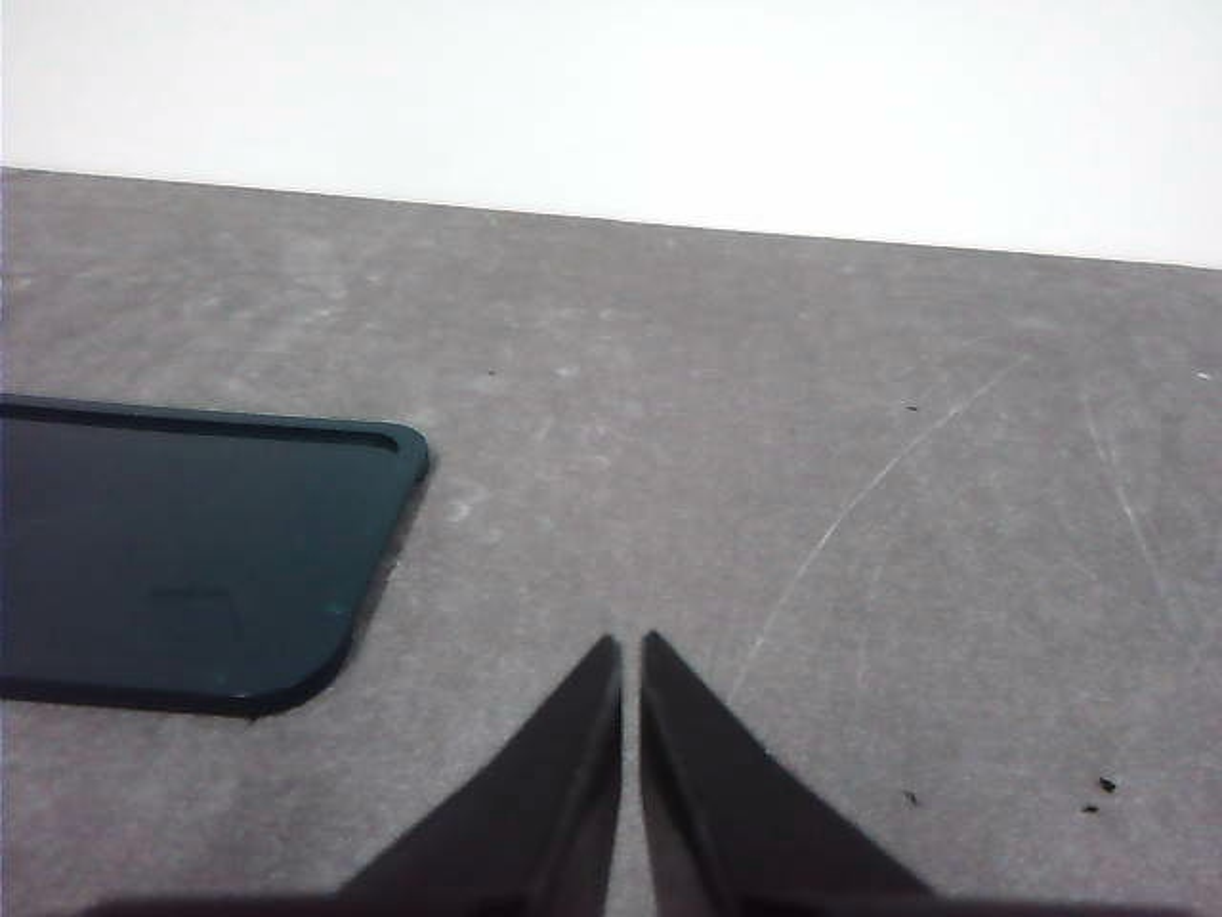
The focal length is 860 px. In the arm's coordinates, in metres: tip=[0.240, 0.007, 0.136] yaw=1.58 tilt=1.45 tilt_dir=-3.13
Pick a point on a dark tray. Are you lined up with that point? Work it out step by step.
Dark tray: at (193, 553)
Spot straight below the gripper: below the image
Error right in the image ≈ -0.155 m
Error up in the image ≈ 0.164 m
Image right, in the arm's axes = (cos(yaw), sin(yaw)) = (cos(1.58), sin(1.58)) = (-0.009, 1.000)
Image up, in the arm's axes = (-sin(yaw), cos(yaw)) = (-1.000, -0.009)
Move = error right × image right + error up × image up = -0.155 × (-0.009, 1.000) + 0.164 × (-1.000, -0.009) = (-0.163, -0.156) m
Target = tip + move = (0.240, 0.007) + (-0.163, -0.156) = (0.077, -0.149) m
Length of the move = √((-0.163)² + (-0.156)²) = 0.226 m
Lined up (within 0.02 m)? 0.226 ≥ 0.02, so no
